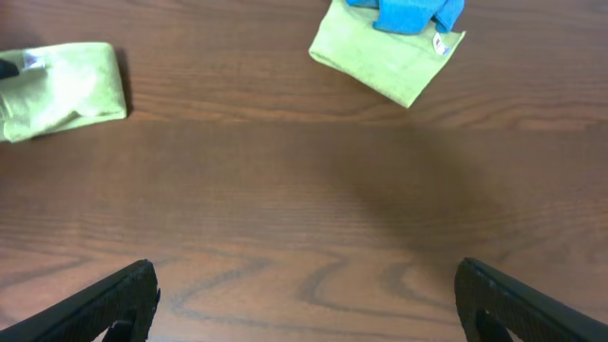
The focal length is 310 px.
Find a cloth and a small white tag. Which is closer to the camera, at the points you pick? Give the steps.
Cloth: at (64, 96), depth ~ 38.8 cm
Small white tag: at (442, 48), depth ~ 46.8 cm
Comparison: 38.8 < 46.8
Answer: cloth
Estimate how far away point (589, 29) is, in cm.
51.1
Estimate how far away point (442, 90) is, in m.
0.45
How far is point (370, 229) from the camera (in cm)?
36.0
